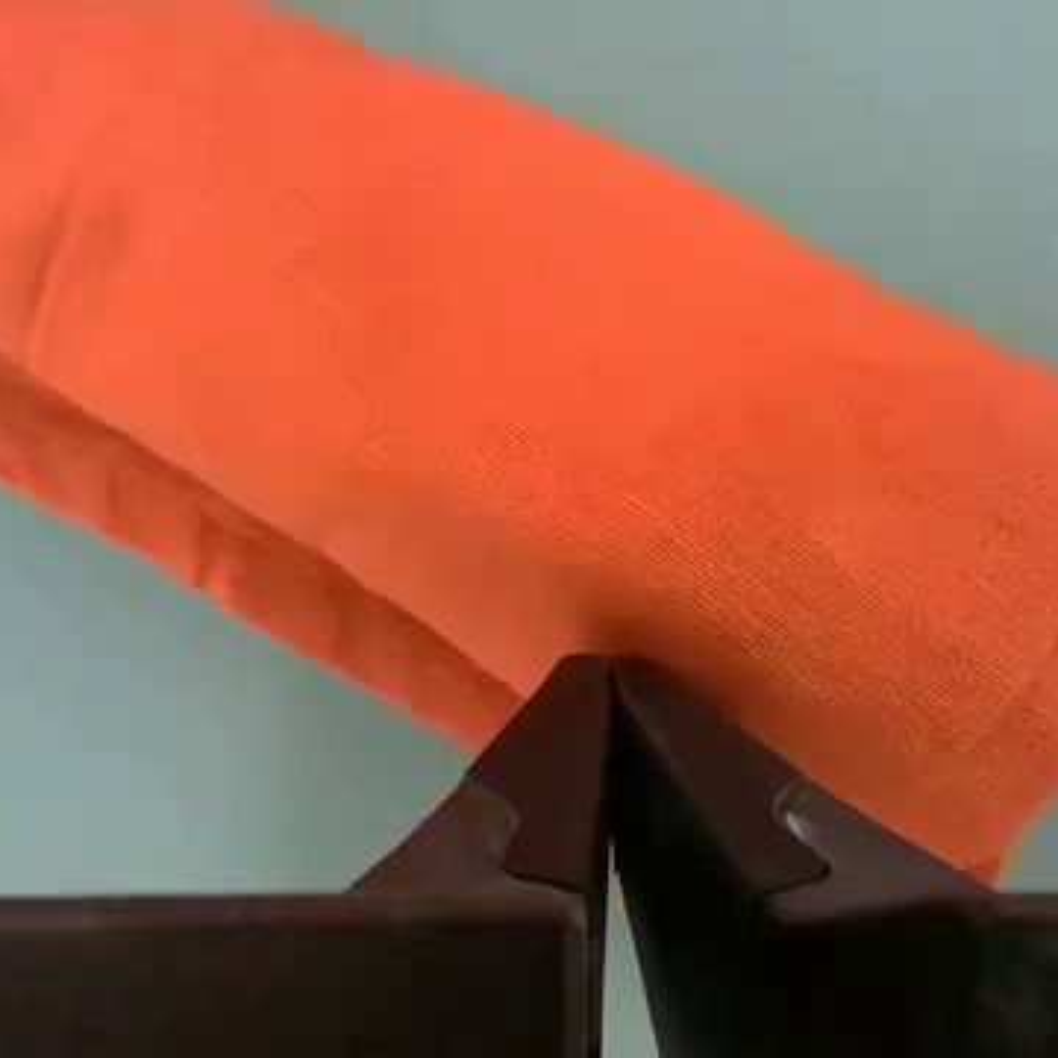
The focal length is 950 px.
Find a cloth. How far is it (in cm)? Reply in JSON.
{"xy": [345, 333], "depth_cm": 12.8}
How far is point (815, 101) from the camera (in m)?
0.160
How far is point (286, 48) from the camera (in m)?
0.139
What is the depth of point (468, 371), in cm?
12.4
